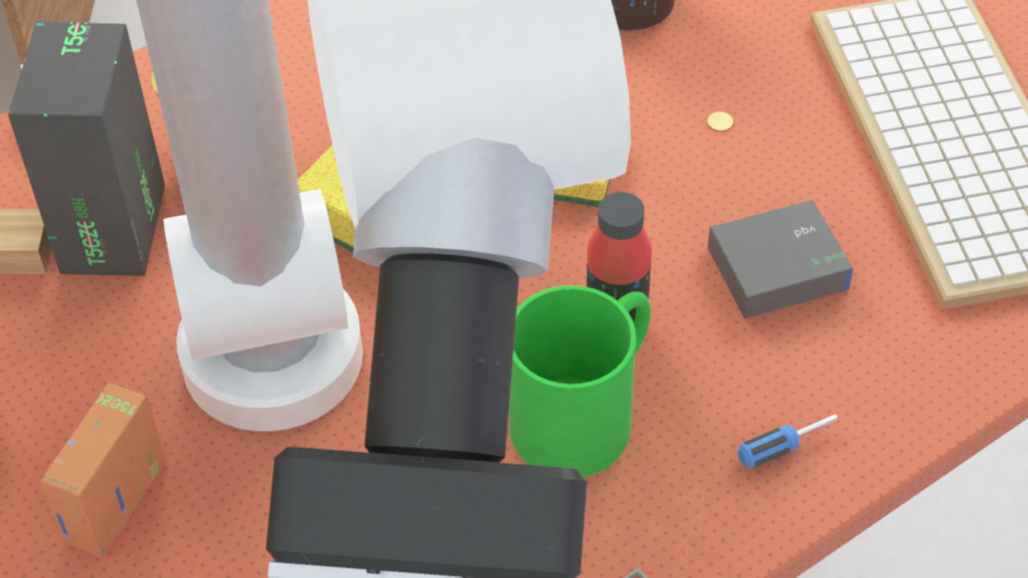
[request] Okay, pixel (234, 343) versus the keyboard at (940, 136): which one's closer to the camera?
[reply] Going with pixel (234, 343).
[request] Okay, pixel (256, 23) versus pixel (463, 566): which one's closer to the camera?
[reply] Going with pixel (463, 566).
[request] Okay, pixel (30, 376) versus pixel (457, 442): which one's closer to the camera?
[reply] Going with pixel (457, 442).
[request] please estimate depth for the mug at (575, 353)
[reply] It's 1235 millimetres away.
[request] Depth estimate for the box at (104, 470), please.
[reply] That's 1142 millimetres.
[request] Tell me the distance from the viewpoint to pixel (531, 387).
[reply] Around 1148 millimetres.
[request] Depth to pixel (1000, 371), please.
[reply] Estimated at 1260 millimetres.
[request] Roughly how far is the box at (104, 470) from the keyboard at (940, 136) in the actual scene?
[reply] Approximately 657 millimetres.
